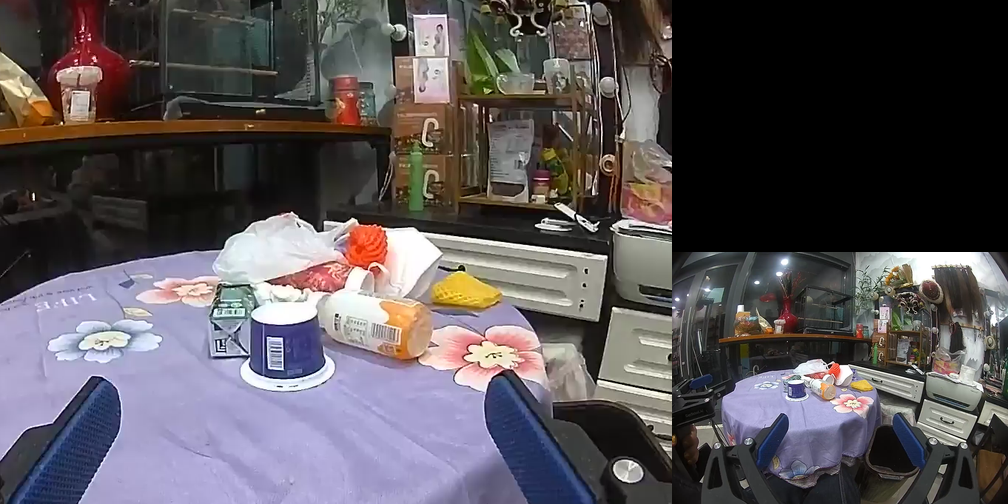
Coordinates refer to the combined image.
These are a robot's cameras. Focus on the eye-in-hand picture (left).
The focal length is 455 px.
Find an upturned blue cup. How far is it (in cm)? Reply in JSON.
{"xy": [286, 348], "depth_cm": 40.2}
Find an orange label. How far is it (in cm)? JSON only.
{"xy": [379, 325], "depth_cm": 43.9}
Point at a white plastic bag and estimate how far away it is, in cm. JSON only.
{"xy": [280, 247], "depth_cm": 57.2}
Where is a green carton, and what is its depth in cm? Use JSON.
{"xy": [231, 319], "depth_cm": 45.4}
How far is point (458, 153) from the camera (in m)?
1.291
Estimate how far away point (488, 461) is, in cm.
28.4
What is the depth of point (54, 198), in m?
1.973
